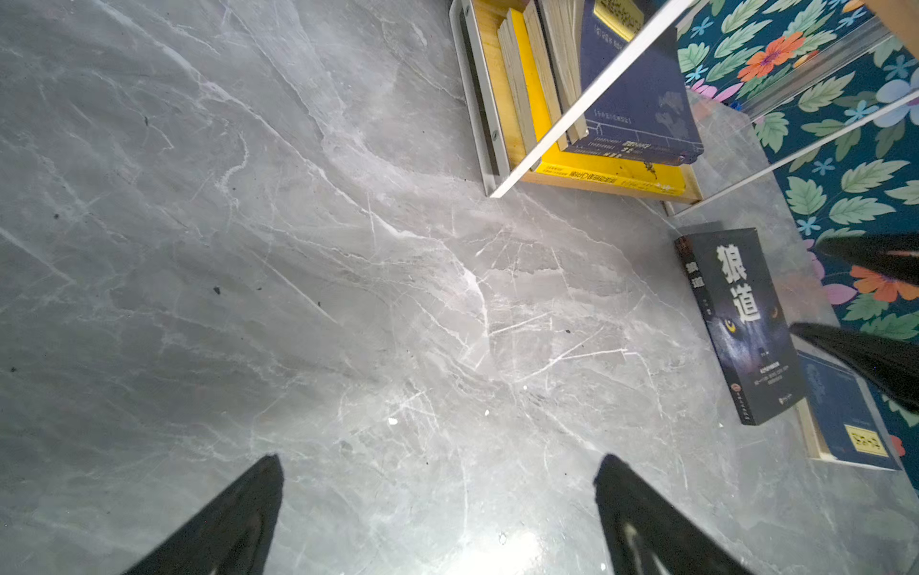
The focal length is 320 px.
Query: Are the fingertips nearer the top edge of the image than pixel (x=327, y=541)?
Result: yes
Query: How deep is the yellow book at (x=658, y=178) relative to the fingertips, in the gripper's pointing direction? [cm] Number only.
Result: 27.9
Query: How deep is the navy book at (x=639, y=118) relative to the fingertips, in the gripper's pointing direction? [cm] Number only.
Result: 25.6
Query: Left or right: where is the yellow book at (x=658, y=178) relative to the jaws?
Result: right
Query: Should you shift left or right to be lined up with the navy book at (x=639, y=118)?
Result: right
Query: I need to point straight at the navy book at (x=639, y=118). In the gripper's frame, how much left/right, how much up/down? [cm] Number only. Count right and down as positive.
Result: 18.1, -8.9
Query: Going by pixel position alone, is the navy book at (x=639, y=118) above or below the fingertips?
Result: above
